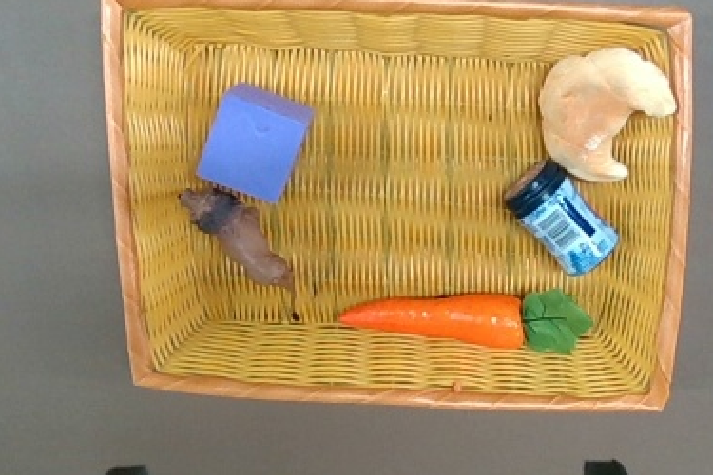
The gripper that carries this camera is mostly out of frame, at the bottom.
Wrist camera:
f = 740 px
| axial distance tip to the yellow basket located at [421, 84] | 39.9 centimeters |
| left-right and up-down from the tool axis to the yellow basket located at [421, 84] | 1.6 centimeters right and 10.5 centimeters up |
